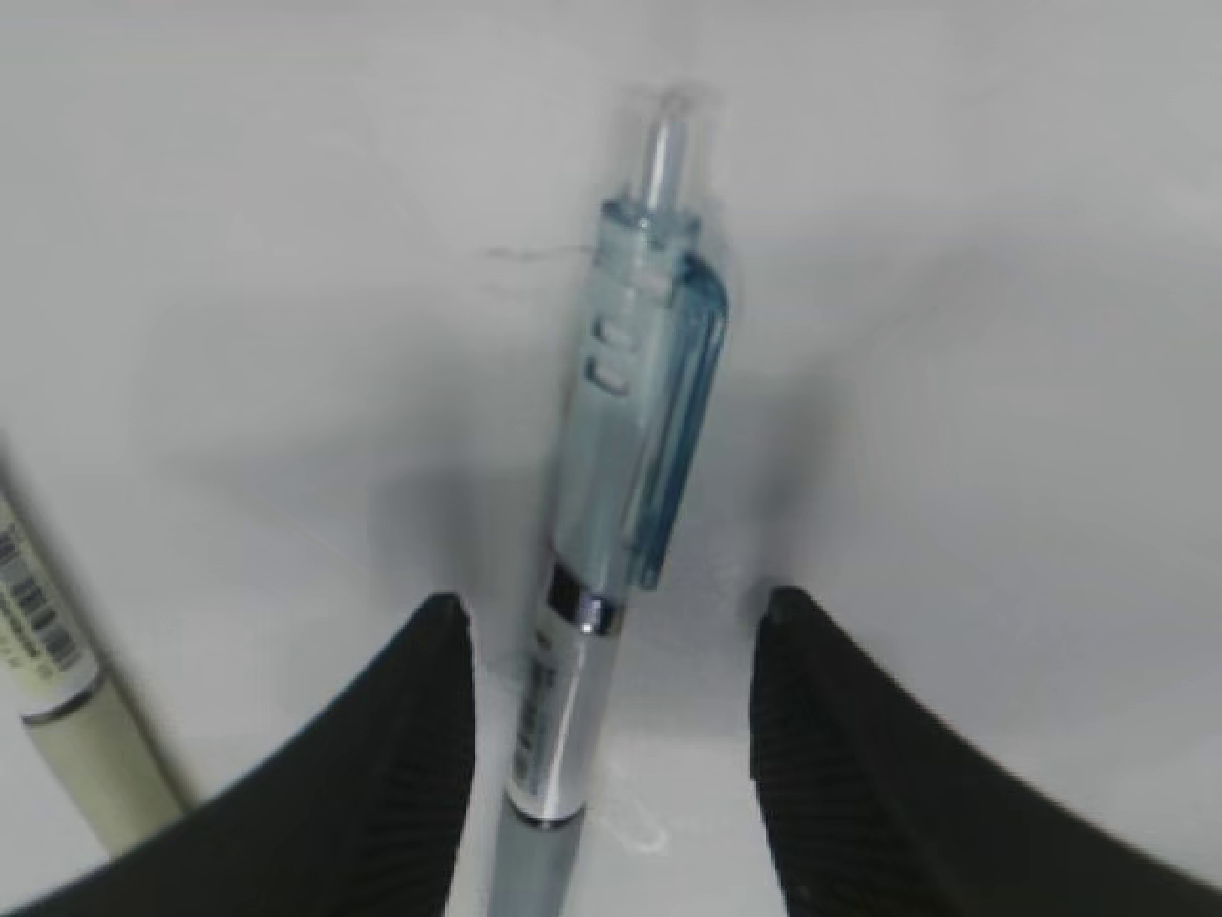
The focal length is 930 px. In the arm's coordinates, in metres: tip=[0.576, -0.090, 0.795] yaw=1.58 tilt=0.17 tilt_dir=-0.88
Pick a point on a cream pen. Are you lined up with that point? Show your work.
Cream pen: at (58, 707)
Where the gripper would land: (606, 619)
Offset right in the picture: about -0.074 m
Offset up in the picture: about -0.016 m
Picture right, in the arm's axes = (cos(yaw), sin(yaw)) = (cos(1.58), sin(1.58)) = (-0.009, 1.000)
Picture up, in the arm's axes = (-sin(yaw), cos(yaw)) = (-1.000, -0.009)
Move = offset right * picture right + offset up * picture up = -0.074 * (-0.009, 1.000) + (-0.016) * (-1.000, -0.009) = (0.017, -0.074) m
New position = tip + move = (0.576, -0.090) + (0.017, -0.074) = (0.593, -0.164) m
Distance to move = sqrt(0.017^2 + (-0.074)^2) = 0.076 m
Lined up (within 0.02 m)? 0.076 >= 0.02, so no
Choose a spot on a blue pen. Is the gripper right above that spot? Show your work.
Blue pen: at (613, 518)
Where the gripper would land: (606, 619)
Offset right in the picture: about 0.001 m
Offset up in the picture: about 0.017 m
Picture right, in the arm's axes = (cos(yaw), sin(yaw)) = (cos(1.58), sin(1.58)) = (-0.009, 1.000)
Picture up, in the arm's axes = (-sin(yaw), cos(yaw)) = (-1.000, -0.009)
Move = offset right * picture right + offset up * picture up = 0.001 * (-0.009, 1.000) + 0.017 * (-1.000, -0.009) = (-0.017, 0.001) m
New position = tip + move = (0.576, -0.090) + (-0.017, 0.001) = (0.559, -0.089) m
Distance to move = sqrt((-0.017)^2 + 0.001^2) = 0.017 m
Lined up (within 0.02 m)? 0.017 < 0.02, so yes
